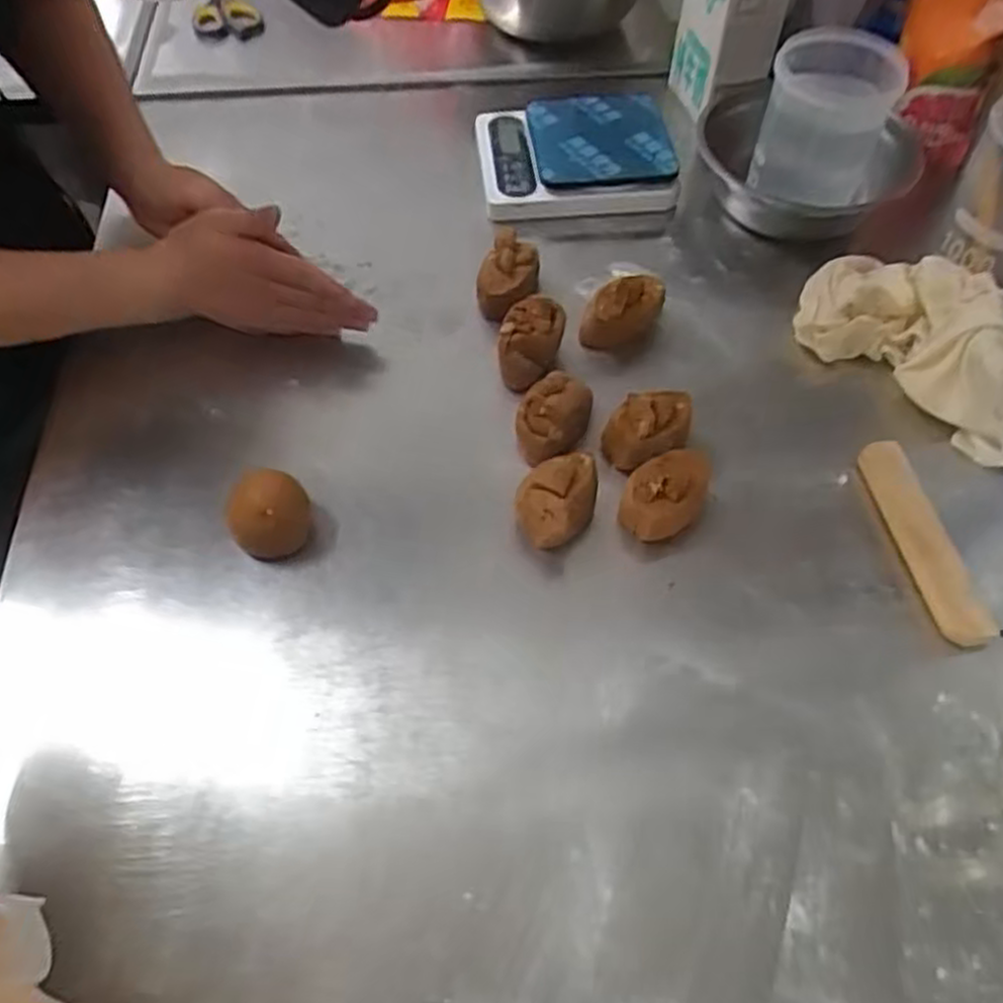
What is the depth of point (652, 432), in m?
0.54
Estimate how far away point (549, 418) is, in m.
0.56
